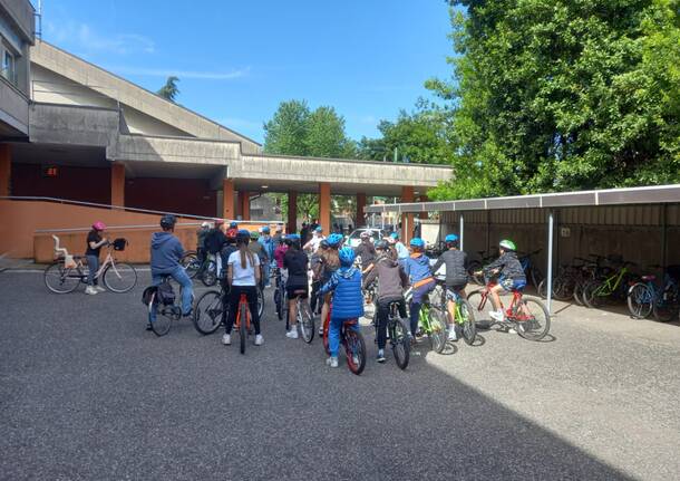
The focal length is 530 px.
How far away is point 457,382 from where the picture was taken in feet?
20.2

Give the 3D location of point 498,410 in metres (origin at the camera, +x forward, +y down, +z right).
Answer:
(5.22, 1.67, 1.57)

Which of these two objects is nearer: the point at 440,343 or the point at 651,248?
the point at 440,343

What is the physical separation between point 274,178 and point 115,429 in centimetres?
2048

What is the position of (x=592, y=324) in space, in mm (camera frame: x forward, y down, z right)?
(10133, 1604, 4845)

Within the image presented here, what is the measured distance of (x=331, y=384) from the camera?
5.95 metres

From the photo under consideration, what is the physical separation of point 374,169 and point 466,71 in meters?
6.81

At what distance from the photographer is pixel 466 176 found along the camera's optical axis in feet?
71.5

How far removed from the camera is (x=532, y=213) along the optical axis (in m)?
16.7

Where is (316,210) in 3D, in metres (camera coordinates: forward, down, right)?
(59.19, -3.37, -2.69)

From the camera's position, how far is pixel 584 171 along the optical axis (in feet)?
48.8

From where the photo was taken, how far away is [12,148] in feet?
71.2

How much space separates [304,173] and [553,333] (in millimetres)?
17729

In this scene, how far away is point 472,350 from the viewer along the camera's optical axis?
303 inches

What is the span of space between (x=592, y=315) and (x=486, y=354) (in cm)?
488

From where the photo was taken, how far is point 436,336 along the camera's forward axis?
7.66 metres

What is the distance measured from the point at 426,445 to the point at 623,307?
9.68 m

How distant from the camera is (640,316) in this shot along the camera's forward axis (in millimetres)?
10562

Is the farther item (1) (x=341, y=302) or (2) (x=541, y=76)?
(2) (x=541, y=76)

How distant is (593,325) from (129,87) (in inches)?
993

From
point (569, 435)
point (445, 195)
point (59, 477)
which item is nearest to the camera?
point (59, 477)

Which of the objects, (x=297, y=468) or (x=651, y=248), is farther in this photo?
(x=651, y=248)

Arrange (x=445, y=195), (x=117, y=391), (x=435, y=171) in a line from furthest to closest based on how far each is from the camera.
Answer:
(x=435, y=171), (x=445, y=195), (x=117, y=391)
